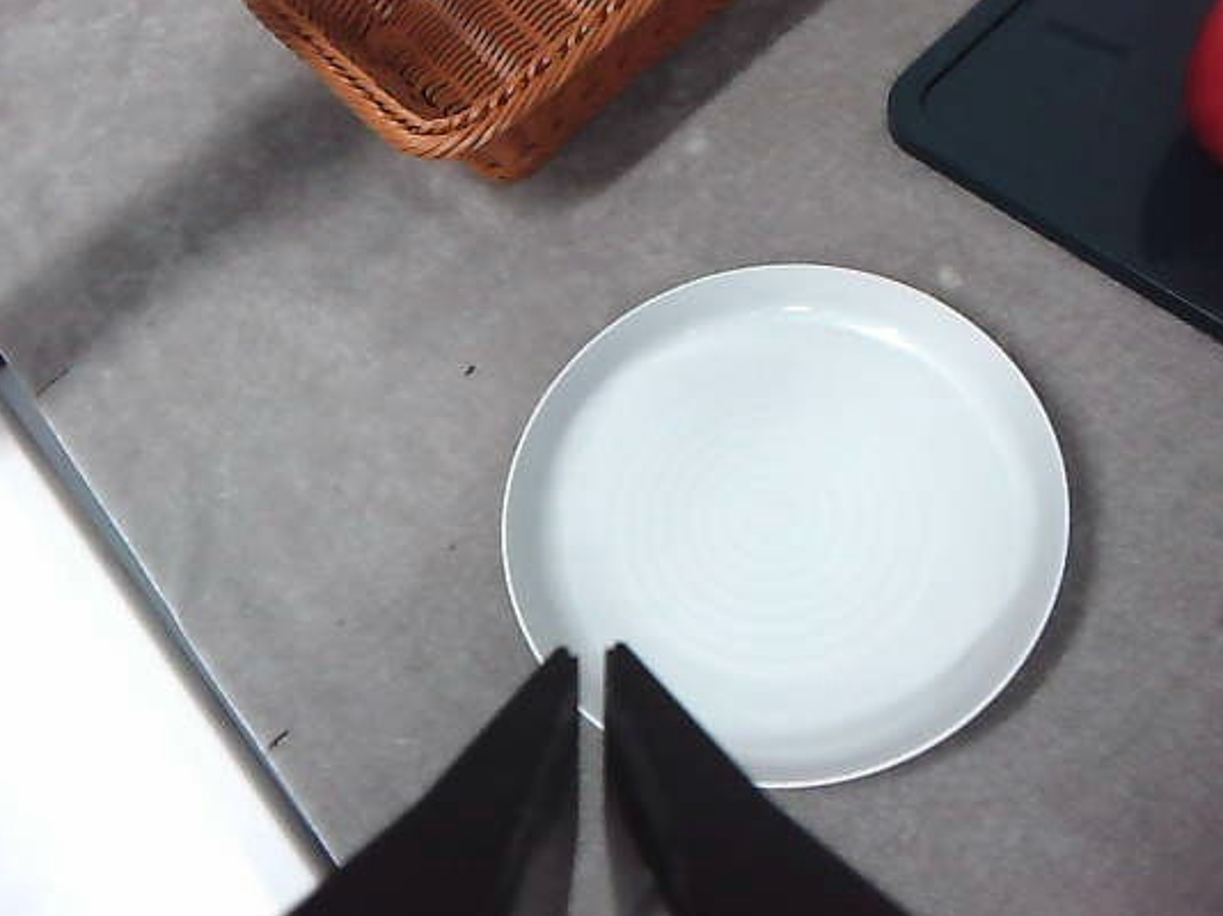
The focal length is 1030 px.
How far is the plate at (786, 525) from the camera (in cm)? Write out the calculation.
Physical size ≈ 18.6 cm
Edges: (528, 422), (1050, 615)
Size in the image = sqrt((1050 - 528)^2 + (615 - 422)^2) = 557 px
Distance from the camera = focal length * physical size / size in the image = 1030 * 18.6 / 557 = 34.4 cm
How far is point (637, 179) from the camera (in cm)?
44.2
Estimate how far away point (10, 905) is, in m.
0.375
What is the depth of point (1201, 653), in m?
0.306
